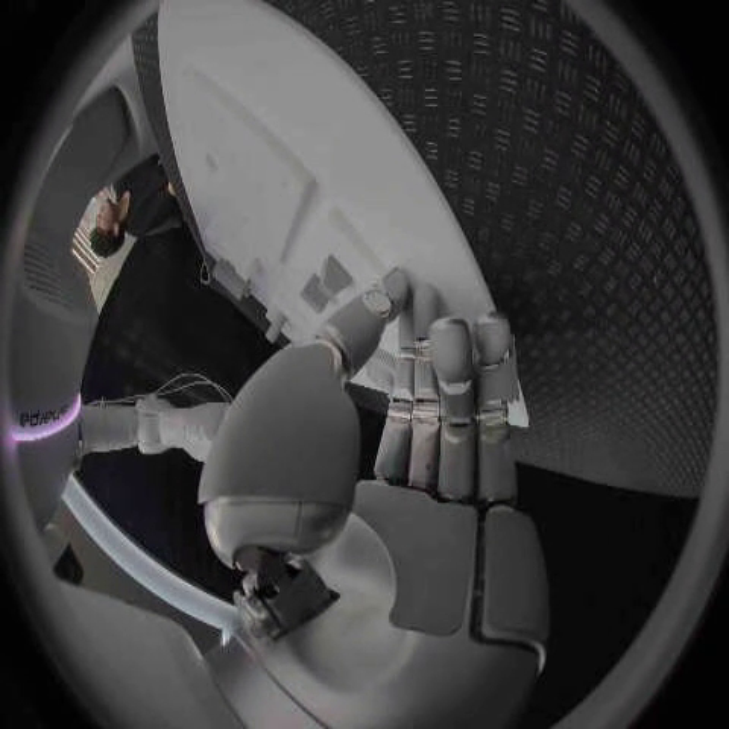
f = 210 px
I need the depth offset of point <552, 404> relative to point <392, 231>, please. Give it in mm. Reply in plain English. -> In this image, point <552, 404> is behind point <392, 231> by roughly 25 mm.
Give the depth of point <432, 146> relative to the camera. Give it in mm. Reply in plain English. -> The distance from the camera to point <432, 146> comes out to 60 mm.
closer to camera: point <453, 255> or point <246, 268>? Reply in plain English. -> Comparing point <453, 255> with point <246, 268>, the nearer to the camera is point <453, 255>.
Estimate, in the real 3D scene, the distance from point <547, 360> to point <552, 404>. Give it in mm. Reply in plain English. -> A string stretched from point <547, 360> to point <552, 404> would measure 48 mm.
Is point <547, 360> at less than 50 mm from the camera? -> No
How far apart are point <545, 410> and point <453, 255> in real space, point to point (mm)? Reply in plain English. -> The distance of point <545, 410> from point <453, 255> is about 136 mm.
